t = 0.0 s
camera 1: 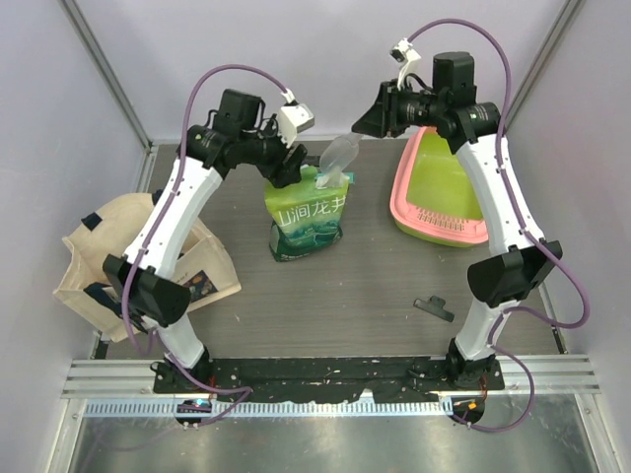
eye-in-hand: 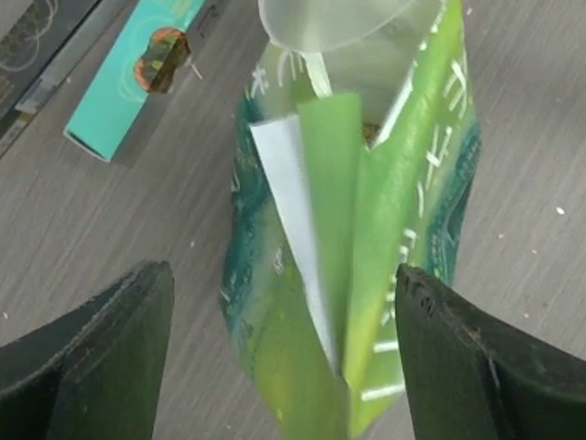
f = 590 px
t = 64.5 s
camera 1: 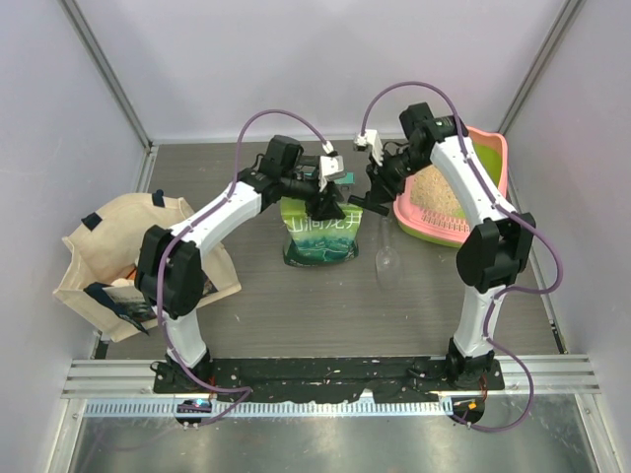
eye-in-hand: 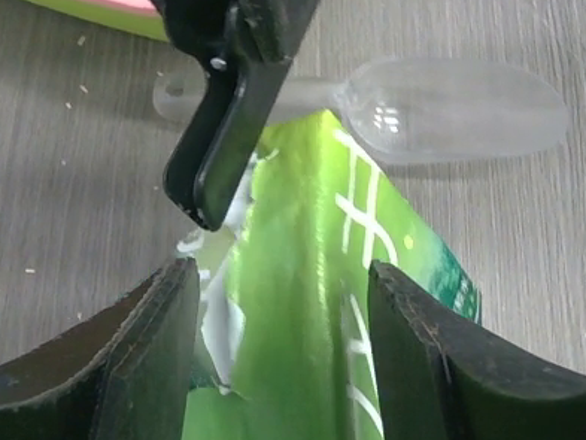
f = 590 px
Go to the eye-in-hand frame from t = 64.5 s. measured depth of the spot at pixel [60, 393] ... 62 mm.
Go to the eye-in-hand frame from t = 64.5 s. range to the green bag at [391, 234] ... 178 mm.
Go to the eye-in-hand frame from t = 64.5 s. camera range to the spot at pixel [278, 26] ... 139 mm.
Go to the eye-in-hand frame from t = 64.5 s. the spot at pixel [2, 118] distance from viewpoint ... 352 mm.
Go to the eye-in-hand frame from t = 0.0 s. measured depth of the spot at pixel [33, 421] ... 68 mm.
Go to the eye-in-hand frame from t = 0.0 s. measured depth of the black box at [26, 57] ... 407 mm.
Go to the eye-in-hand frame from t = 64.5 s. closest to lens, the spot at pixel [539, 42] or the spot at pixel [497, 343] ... The spot at pixel [497, 343].
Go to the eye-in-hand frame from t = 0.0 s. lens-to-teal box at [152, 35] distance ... 401 mm.
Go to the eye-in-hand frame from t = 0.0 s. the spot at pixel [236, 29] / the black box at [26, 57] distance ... 153 mm.
